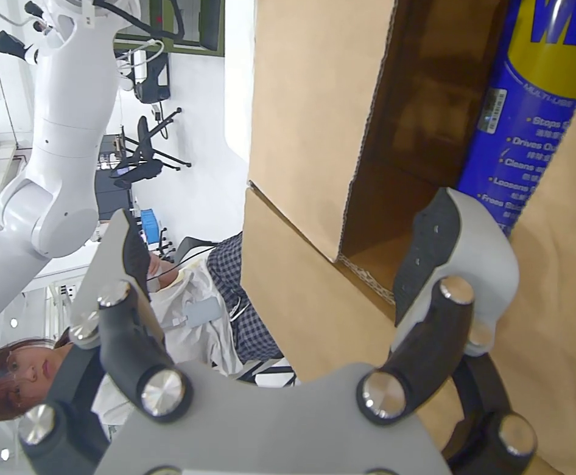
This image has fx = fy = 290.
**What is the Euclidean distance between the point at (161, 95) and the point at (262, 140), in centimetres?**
345.6

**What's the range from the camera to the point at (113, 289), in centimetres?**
8.1

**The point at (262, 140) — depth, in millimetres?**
201

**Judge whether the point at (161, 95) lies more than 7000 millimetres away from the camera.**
No

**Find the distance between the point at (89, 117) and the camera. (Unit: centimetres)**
32.2

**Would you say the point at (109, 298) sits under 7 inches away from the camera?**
Yes

